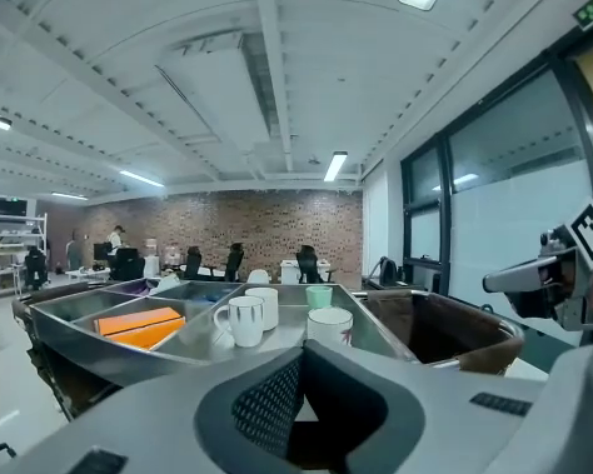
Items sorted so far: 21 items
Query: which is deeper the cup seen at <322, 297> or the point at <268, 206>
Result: the point at <268, 206>
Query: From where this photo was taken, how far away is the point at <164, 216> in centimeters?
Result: 432 cm
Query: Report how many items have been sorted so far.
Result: 21 items
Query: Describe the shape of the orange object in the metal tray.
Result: A long rectangular box shape
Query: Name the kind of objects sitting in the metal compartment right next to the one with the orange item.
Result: Cups and mugs
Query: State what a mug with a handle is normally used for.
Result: It is normally used for drinking hot beverages such as coffee or tea.
